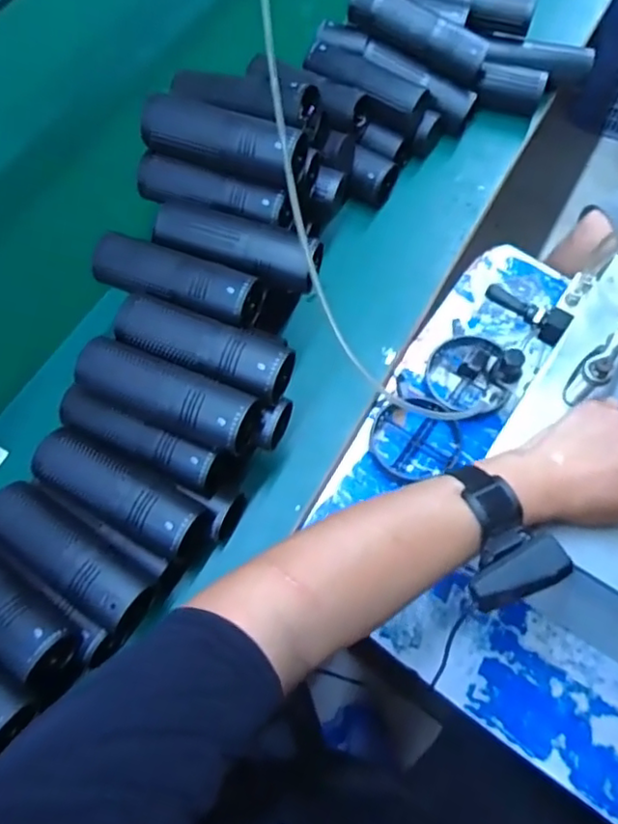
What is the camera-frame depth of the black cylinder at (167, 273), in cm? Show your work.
Edge pixels: (94, 253), (261, 306)
Physical size across the line of sight ≈ 16.9 cm
Size in the image = √((261 − 94)² + (306 − 253)²) = 175 px
Focal length ≈ 620 px
Distance from the camera = focal length × physical size ÷ size in the image = 620 × 16.9 ÷ 175 = 59.9 cm
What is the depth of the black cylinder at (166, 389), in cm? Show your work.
Edge pixels: (77, 360), (255, 433)
Physical size across the line of sight ≈ 17.0 cm
Size in the image = √((255 − 77)² + (433 − 360)²) = 192 px
Distance from the camera = focal length × physical size ÷ size in the image = 620 × 17.0 ÷ 192 = 54.9 cm
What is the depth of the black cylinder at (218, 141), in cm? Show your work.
Edge pixels: (142, 116), (311, 165)
Physical size across the line of sight ≈ 17.1 cm
Size in the image = √((311 − 142)² + (165 − 116)²) = 176 px
Distance from the camera = focal length × physical size ÷ size in the image = 620 × 17.1 ÷ 176 = 60.2 cm
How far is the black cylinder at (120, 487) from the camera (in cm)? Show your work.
Edge pixels: (39, 445), (200, 543)
Physical size across the line of sight ≈ 17.2 cm
Size in the image = √((200 − 39)² + (543 − 445)²) = 188 px
Distance from the camera = focal length × physical size ÷ size in the image = 620 × 17.2 ÷ 188 = 56.7 cm
